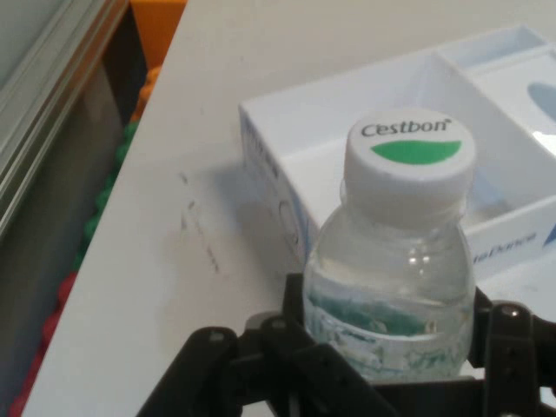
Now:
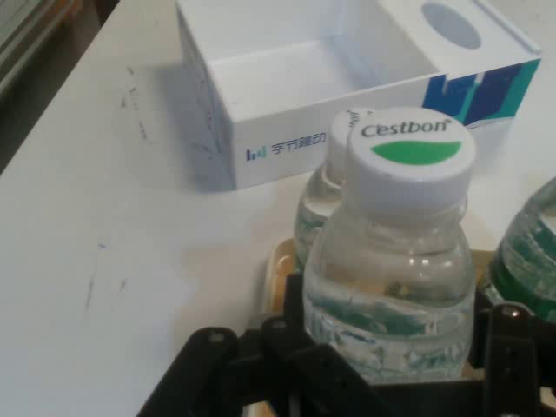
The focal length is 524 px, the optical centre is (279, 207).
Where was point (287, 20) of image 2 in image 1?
[360, 106]
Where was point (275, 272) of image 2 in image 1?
out of view
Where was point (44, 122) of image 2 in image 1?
[93, 256]
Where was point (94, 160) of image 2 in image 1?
[161, 307]
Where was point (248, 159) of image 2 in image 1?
hidden
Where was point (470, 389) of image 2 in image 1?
on the gripper
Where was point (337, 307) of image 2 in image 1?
moved
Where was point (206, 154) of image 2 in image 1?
hidden
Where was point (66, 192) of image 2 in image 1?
[134, 358]
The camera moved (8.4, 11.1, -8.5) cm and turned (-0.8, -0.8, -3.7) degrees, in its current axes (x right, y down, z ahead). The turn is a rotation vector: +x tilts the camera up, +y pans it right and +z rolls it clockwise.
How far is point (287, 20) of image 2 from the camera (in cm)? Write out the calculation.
Same point in image 1: (360, 106)
Lens distortion: small
With the camera's turn undone = (360, 106) rotated by (0.8, 0.8, 3.7) degrees = (374, 104)
Disparity in x = 374 − 287 = 87 px
Pixels from centre = 374 − 279 = 95 px
Depth = (focal length × move right − pixels from centre × move ahead) ÷ disparity = (524 × 8.4 − 95 × (-8.5)) ÷ 87 = (4401.6 − (-807.5)) ÷ 87 = 5209.1 ÷ 87 = 59.9 cm
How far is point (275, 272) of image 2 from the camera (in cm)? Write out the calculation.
Same point in image 1: out of view, so can't triangulate
Depth by eye ≈ 40.9 cm
